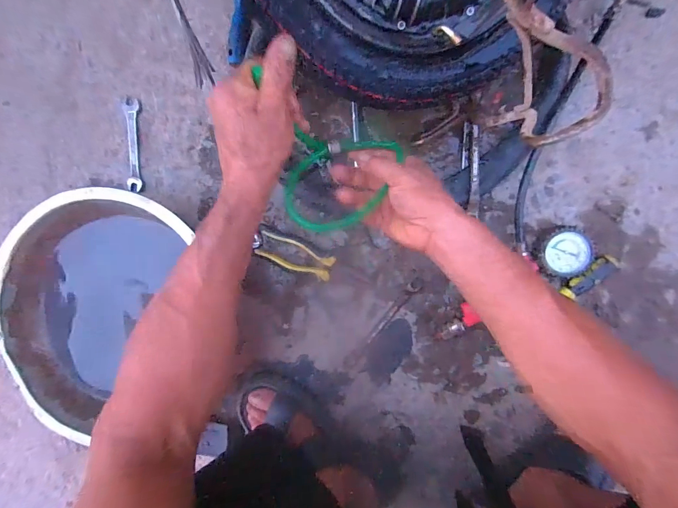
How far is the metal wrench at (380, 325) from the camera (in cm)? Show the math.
Edges: (420, 278), (346, 368)
Physical span parallel to the image plane ≈ 18.1 cm
Apparent span = √((420 - 346)² + (368 - 278)²) = 117 px
Focal length ≈ 340 px
Depth = focal length · physical span / apparent span = 340 · 18.1 / 117 = 52.6 cm
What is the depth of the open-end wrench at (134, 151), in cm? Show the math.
Edges: (131, 98), (134, 192)
Physical span parallel to the image plane ≈ 15.5 cm
Apparent span = √((134 - 131)² + (192 - 98)²) = 94 px
Depth = focal length · physical span / apparent span = 340 · 15.5 / 94 = 56.1 cm
